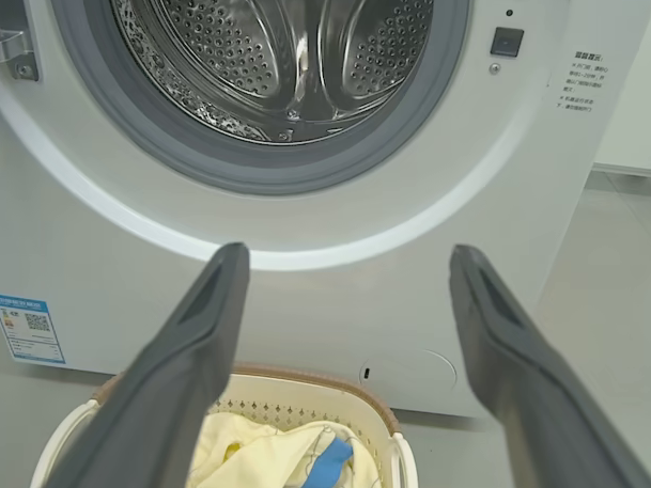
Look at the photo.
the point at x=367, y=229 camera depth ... 20 inches
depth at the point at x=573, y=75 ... 15 inches
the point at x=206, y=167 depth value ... 19 inches
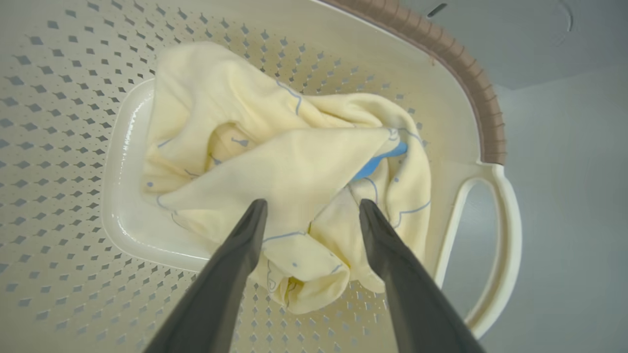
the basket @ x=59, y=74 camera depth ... 6 inches
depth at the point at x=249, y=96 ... 5 inches
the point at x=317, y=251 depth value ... 5 inches
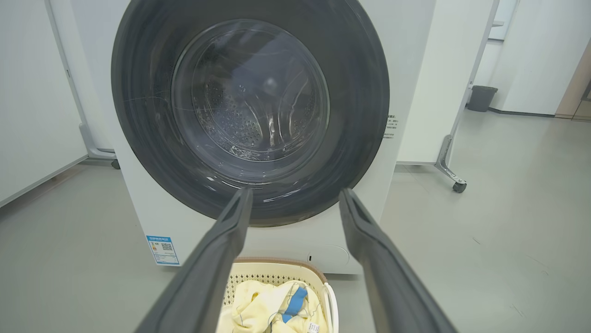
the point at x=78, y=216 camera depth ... 33 inches
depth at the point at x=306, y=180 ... 18 inches
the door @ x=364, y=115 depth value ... 15 inches
